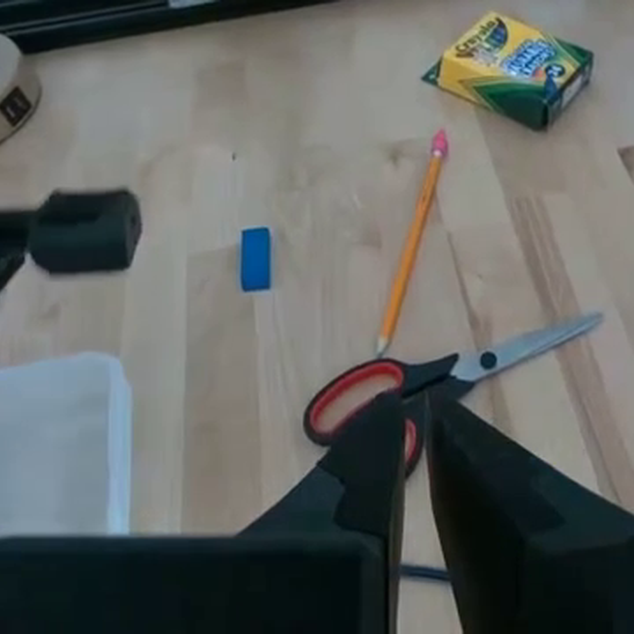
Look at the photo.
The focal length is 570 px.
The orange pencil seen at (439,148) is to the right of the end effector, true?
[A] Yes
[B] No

[A] Yes

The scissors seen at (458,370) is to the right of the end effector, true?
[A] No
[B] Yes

[B] Yes

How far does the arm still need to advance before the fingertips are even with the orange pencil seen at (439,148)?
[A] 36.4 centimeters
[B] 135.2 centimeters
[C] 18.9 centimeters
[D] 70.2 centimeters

[A] 36.4 centimeters

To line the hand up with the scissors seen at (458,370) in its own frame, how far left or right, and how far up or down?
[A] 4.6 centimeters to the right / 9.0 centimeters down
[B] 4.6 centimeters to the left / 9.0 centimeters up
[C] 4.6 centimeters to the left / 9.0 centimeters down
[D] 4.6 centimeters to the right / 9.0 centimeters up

[A] 4.6 centimeters to the right / 9.0 centimeters down

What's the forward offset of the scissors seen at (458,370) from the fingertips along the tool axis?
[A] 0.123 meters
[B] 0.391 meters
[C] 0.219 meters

[C] 0.219 meters

